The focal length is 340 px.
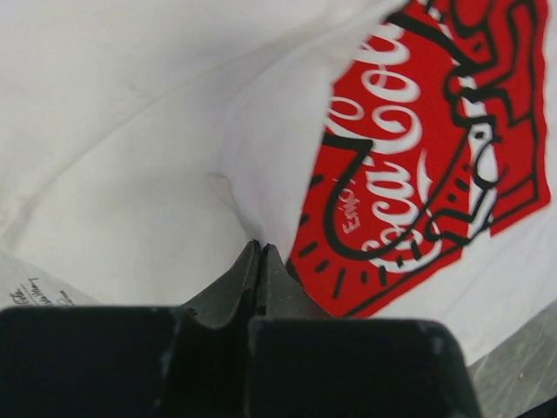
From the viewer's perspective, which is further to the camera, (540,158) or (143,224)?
(540,158)

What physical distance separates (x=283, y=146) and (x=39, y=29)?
0.127 meters

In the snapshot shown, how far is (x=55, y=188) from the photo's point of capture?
0.171 m

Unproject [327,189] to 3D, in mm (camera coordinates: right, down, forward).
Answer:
(33, -14, 225)

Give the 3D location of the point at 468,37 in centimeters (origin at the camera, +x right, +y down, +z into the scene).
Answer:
(12.8, -11.6, 22.6)

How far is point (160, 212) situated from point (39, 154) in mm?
64

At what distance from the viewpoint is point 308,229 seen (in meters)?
0.230

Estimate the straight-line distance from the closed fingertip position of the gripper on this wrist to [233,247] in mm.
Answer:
69

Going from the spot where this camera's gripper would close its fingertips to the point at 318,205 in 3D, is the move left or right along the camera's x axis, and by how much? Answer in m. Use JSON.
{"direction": "right", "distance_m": 0.034}

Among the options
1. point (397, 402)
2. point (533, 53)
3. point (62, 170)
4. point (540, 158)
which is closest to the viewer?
point (397, 402)

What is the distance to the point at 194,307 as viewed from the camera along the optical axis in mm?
79

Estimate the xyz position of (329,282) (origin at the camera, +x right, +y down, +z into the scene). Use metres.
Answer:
(0.038, 0.052, 0.250)

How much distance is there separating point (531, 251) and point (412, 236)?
154 millimetres

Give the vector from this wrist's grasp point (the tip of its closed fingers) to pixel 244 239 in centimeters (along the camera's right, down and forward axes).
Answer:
(-1.5, 0.0, 6.5)

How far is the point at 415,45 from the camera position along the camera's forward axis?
0.214 meters

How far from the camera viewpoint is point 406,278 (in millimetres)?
277

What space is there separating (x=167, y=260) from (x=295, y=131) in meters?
0.108

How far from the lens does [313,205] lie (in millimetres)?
225

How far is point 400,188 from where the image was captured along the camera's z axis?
9.68 inches

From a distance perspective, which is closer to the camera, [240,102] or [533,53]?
[240,102]

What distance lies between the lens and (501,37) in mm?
235

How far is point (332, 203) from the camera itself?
9.05 inches

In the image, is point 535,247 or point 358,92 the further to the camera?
point 535,247

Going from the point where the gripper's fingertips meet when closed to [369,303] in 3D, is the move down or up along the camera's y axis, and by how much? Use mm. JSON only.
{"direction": "down", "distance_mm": 56}

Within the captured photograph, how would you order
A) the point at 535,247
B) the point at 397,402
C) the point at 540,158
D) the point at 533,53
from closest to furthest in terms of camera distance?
the point at 397,402 < the point at 533,53 < the point at 540,158 < the point at 535,247

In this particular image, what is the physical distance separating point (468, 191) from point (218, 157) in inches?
7.97

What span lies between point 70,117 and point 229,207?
93 millimetres
